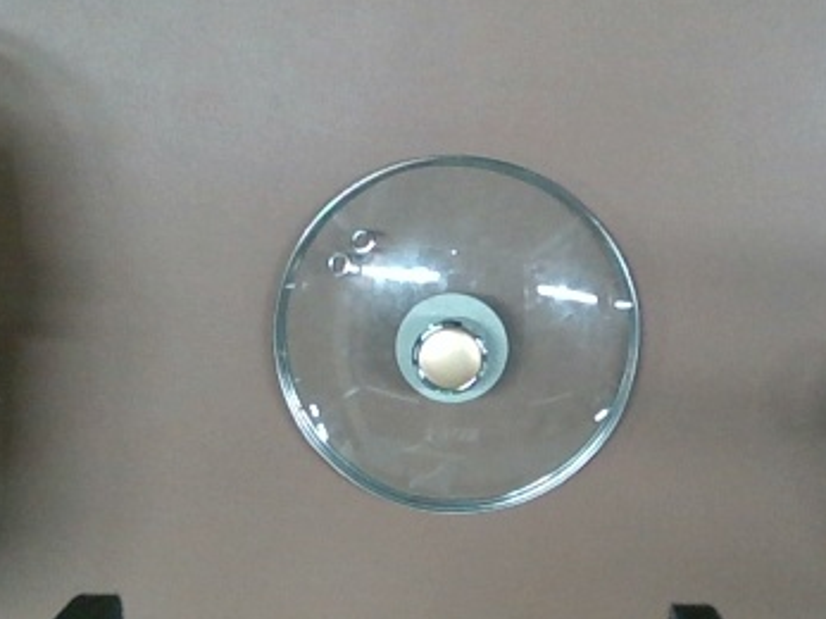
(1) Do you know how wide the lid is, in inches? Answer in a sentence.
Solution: The lid measures 9.5 in across.
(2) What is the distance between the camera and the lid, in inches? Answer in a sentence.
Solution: Seen from the camera, the lid lies at a depth of 22.2 in.
